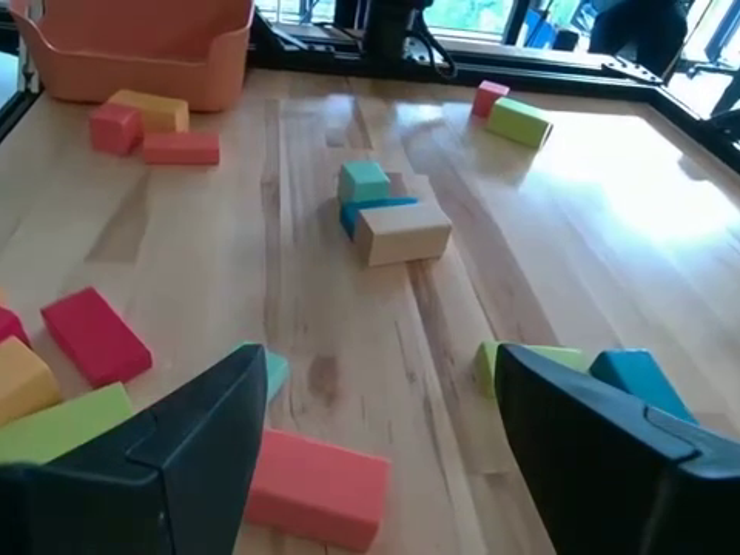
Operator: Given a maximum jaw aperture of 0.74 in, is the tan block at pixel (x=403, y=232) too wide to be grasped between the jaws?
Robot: Yes
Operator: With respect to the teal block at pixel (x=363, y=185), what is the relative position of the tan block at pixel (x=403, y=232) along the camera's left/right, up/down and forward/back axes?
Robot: 1.0 in right, 1.5 in down and 1.4 in back
